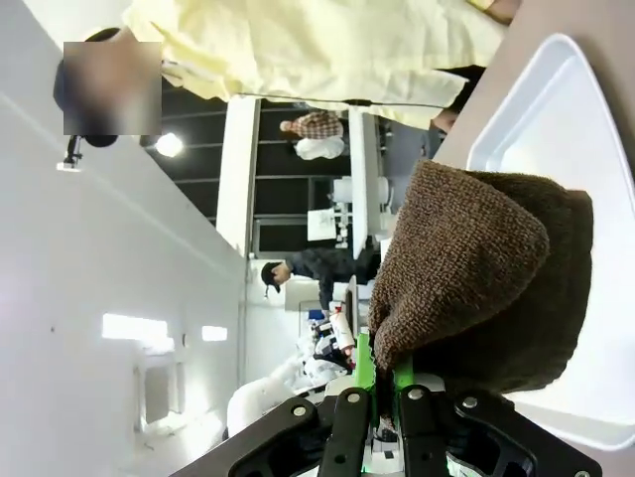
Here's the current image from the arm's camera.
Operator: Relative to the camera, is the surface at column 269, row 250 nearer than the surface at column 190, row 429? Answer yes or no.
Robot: No.
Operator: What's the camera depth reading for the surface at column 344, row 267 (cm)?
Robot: Approx. 257 cm.
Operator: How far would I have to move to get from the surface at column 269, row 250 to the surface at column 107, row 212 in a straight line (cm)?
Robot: Approx. 400 cm.
